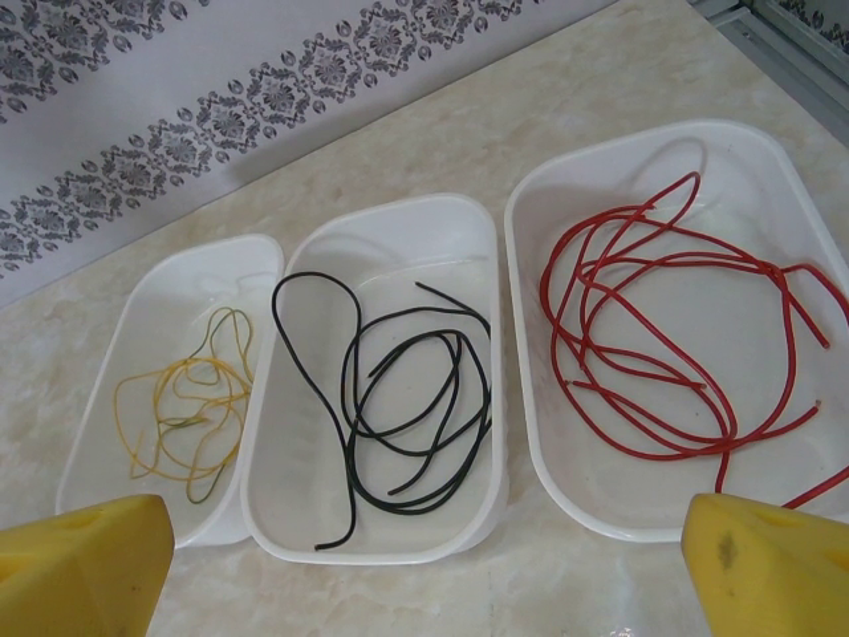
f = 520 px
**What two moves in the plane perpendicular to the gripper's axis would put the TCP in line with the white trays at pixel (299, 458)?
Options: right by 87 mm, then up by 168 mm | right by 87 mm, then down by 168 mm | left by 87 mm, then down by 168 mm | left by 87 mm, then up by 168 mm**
left by 87 mm, then down by 168 mm

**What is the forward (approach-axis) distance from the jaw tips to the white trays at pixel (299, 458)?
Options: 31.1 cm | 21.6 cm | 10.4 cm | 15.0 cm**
21.6 cm

